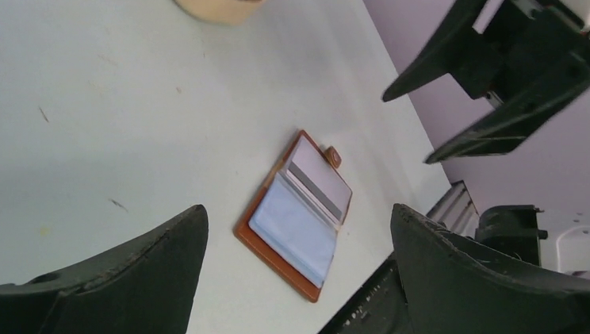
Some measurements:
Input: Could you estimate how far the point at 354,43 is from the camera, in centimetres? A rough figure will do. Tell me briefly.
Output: From the viewpoint of this photo, the point at 354,43 is 60 centimetres away.
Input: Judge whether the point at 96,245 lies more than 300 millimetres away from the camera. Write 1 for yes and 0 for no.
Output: 0
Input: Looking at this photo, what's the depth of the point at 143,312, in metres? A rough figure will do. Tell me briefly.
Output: The depth of the point at 143,312 is 0.09 metres.
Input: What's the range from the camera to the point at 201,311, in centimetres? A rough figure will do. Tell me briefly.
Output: Seen from the camera, the point at 201,311 lies at a depth of 24 centimetres.
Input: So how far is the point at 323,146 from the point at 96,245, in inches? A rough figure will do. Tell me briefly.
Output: The distance of the point at 323,146 from the point at 96,245 is about 11 inches.
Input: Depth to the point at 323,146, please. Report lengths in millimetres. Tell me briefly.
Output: The point at 323,146 lies at roughly 418 millimetres from the camera.
